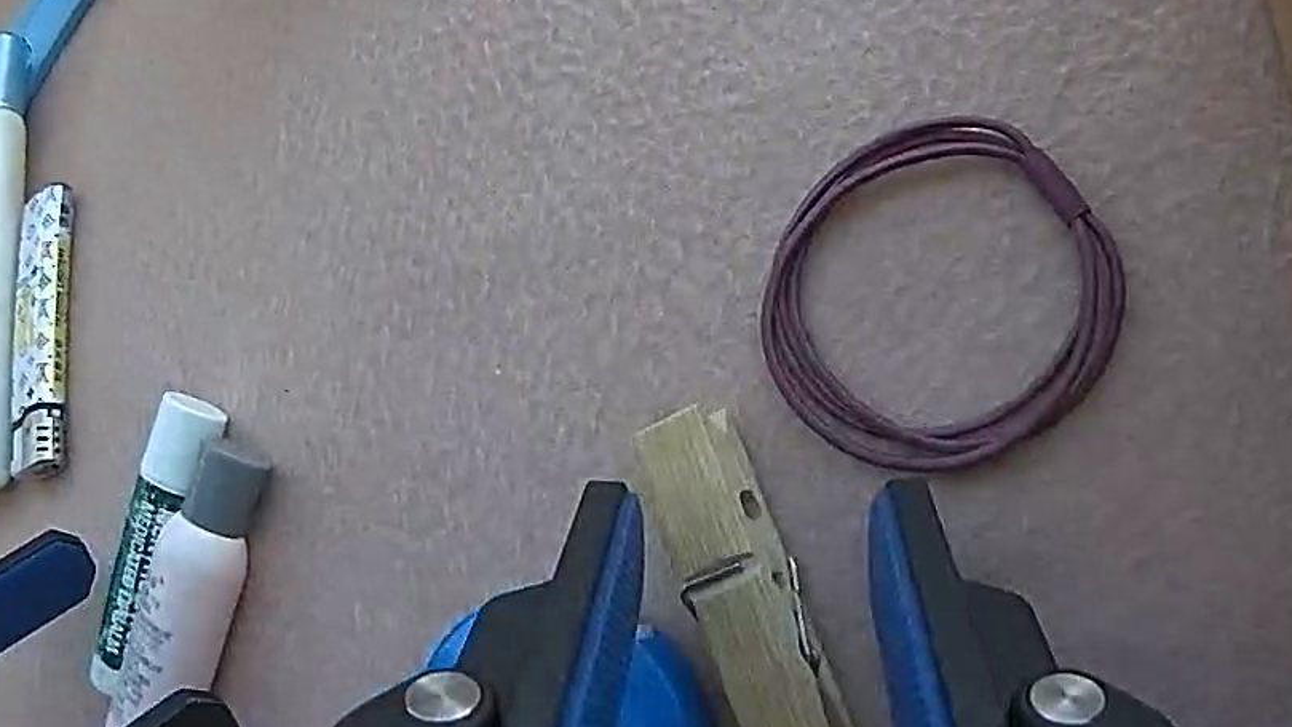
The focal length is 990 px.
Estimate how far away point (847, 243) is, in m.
0.150
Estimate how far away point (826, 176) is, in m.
0.152
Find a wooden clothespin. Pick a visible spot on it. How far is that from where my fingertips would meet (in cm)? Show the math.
Where the fingertips would meet: at (760, 530), depth ≈ 12.9 cm
Wooden clothespin: at (708, 507), depth ≈ 13.3 cm
Forward = object depth − fingertip depth = 13.3 − 12.9 = 0.4 cm
Right of the fingertips ≈ -0.7 cm
Down from the fingertips ≈ -0.2 cm
Total distance = √(forward² + right² + down²) = √(0.4² + (-0.7)² + (-0.2)²) = 0.8 cm
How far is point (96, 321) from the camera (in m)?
0.217
